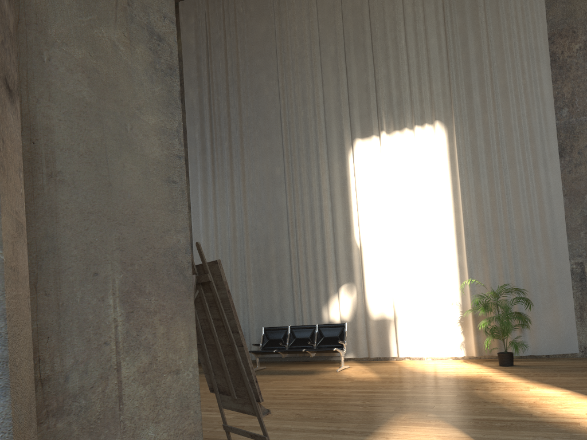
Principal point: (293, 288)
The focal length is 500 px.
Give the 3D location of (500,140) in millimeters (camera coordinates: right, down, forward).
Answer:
(3631, -2595, 8827)

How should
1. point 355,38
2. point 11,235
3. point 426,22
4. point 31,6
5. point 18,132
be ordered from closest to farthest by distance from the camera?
1. point 11,235
2. point 18,132
3. point 31,6
4. point 426,22
5. point 355,38

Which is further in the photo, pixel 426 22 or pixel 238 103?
pixel 238 103

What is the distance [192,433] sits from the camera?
278 cm

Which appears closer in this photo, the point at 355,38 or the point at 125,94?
the point at 125,94

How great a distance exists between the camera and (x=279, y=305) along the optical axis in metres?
10.9

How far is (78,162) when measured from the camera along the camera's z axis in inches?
88.4

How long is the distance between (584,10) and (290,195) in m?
6.06

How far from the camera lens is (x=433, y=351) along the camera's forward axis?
371 inches

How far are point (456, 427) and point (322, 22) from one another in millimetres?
8933

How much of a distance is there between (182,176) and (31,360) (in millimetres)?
1756

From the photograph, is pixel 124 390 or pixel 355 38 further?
pixel 355 38

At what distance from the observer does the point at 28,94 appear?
205cm

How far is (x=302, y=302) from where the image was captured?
10.6 meters

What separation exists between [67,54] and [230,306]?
62.7 inches

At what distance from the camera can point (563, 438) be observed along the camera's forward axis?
159 inches

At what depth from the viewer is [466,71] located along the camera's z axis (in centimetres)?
911

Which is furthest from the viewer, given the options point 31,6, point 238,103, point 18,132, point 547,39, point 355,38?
point 238,103

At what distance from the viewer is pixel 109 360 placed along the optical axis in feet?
7.57

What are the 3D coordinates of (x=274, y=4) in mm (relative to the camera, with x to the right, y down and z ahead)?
(-401, -6106, 10855)

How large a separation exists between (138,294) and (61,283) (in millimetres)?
445

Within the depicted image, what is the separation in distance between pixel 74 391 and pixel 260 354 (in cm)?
792

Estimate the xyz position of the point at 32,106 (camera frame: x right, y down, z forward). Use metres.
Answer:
(-1.07, -0.74, 2.06)
